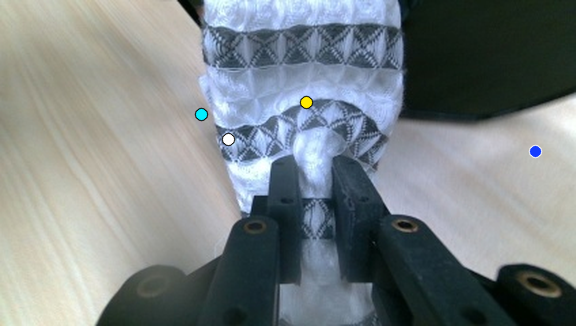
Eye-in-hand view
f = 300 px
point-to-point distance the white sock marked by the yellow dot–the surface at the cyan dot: 82 millimetres.
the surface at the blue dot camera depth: 139 millimetres.
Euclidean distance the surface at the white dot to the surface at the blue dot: 143 millimetres.
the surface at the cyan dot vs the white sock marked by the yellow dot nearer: The white sock marked by the yellow dot.
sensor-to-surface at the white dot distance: 100 millimetres.
